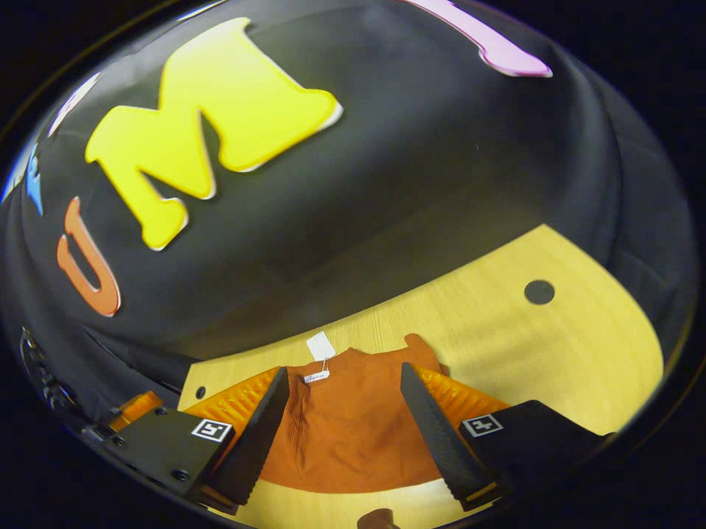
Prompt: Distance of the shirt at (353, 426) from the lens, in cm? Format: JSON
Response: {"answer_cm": 27.8}

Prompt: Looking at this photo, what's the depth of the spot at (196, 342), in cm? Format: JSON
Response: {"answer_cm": 51.5}

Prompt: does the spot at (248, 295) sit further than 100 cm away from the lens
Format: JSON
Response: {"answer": false}

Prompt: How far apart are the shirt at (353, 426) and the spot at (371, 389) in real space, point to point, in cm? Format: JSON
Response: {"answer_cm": 7.6}

